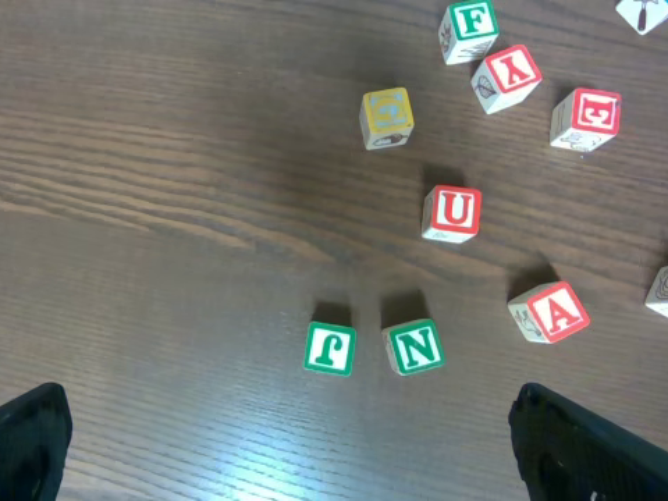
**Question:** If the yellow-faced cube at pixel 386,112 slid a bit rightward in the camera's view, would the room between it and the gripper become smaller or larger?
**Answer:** Larger.

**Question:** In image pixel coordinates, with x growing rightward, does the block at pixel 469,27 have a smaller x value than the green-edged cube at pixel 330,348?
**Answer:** No.

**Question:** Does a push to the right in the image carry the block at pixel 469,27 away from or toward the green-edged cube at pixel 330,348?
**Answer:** Away from.

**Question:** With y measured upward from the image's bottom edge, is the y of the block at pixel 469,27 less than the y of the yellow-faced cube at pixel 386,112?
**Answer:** No.

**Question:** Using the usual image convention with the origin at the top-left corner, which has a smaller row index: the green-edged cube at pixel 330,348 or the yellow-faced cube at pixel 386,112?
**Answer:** The yellow-faced cube.

